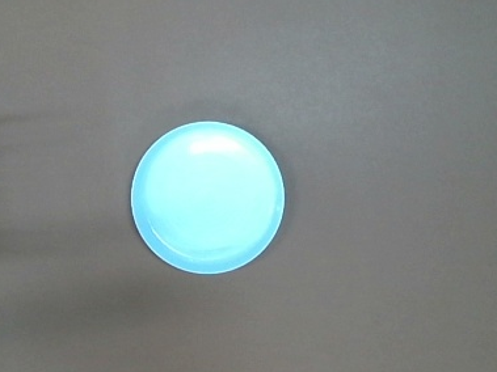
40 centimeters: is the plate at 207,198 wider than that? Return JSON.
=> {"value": false}
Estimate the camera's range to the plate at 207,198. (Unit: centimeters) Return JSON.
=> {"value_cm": 63.0}
